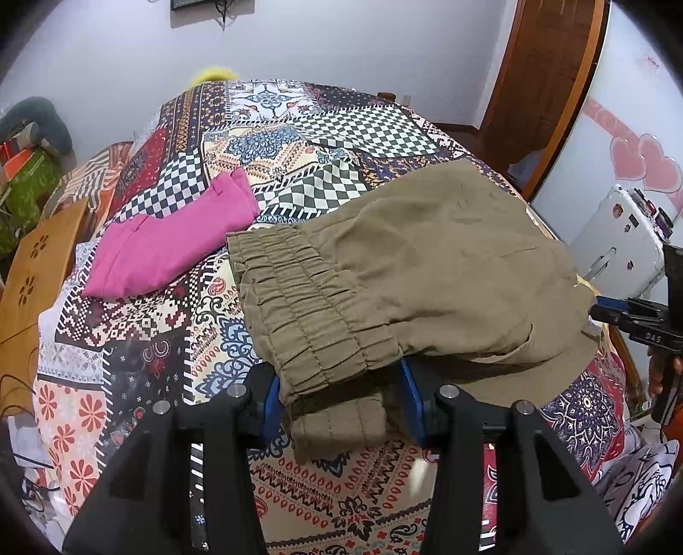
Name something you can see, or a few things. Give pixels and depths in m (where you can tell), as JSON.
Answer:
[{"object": "elastic waistband", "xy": [298, 308], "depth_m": 0.129}, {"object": "folded pink garment", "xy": [170, 247], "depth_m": 0.257}, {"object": "white suitcase", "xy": [618, 238]}, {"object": "wooden board", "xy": [38, 273]}, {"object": "patterned bedspread", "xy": [141, 341], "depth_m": 0.199}]

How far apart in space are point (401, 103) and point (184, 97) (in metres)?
1.570

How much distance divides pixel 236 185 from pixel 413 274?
26.8 centimetres

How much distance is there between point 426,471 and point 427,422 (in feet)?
0.247

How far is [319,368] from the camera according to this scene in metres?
0.104

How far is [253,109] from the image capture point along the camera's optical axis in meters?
0.472

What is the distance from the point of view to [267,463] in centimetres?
12.0

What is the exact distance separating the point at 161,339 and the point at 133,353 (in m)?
0.041

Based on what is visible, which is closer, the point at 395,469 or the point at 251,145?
the point at 395,469

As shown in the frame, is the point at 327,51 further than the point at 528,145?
No

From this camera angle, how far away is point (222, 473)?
0.045m

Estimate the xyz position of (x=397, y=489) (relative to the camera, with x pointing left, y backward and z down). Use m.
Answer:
(-0.029, -0.103, 0.114)

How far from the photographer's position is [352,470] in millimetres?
115

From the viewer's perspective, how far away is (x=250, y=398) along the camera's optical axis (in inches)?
3.04

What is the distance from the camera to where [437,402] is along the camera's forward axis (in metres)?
0.075

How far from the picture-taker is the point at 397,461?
4.53 inches

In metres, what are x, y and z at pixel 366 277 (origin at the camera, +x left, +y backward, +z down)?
(-0.015, -0.160, 0.001)
